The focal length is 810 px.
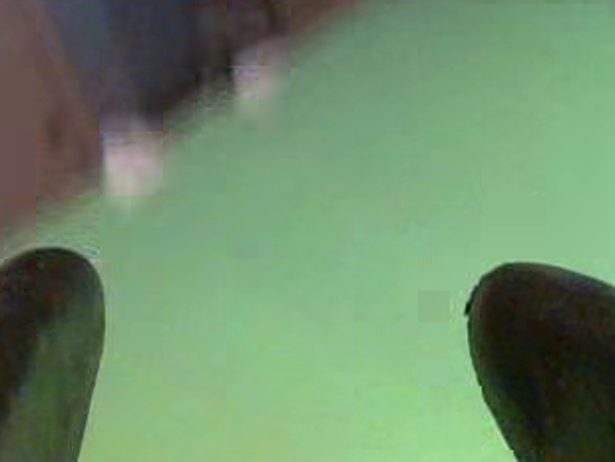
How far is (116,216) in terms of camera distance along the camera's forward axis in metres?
0.530

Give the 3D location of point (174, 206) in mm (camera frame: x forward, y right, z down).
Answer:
(530, -89, -16)

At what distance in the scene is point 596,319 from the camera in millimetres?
82

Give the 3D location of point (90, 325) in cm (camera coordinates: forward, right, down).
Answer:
(9.6, -2.6, 1.1)

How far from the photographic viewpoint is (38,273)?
0.291 ft

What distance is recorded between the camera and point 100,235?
51.7 centimetres

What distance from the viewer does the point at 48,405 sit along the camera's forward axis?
7.5cm

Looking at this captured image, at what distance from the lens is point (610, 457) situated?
0.241 feet

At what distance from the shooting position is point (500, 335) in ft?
0.316

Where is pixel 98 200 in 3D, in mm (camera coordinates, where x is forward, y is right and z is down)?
(544, -143, -21)

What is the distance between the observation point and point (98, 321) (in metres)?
0.101

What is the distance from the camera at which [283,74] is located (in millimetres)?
634
